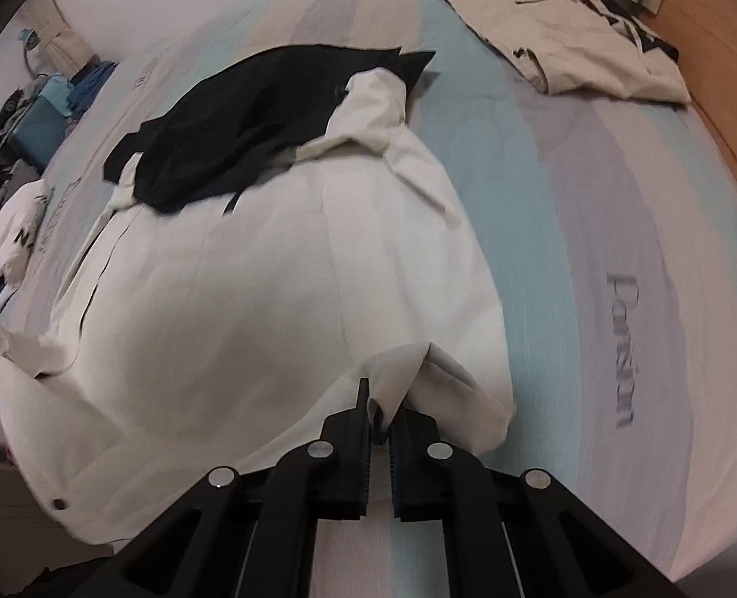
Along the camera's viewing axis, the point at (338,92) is thirty-two centimetres out.
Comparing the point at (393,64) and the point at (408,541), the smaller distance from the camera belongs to the point at (408,541).
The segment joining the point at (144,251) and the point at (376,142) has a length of twenty-nine centimetres.
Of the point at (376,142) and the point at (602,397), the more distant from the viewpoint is the point at (376,142).
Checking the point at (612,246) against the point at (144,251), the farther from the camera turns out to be the point at (144,251).
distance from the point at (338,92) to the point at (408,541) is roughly forty-four centimetres
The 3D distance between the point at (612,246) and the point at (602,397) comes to fifteen centimetres.
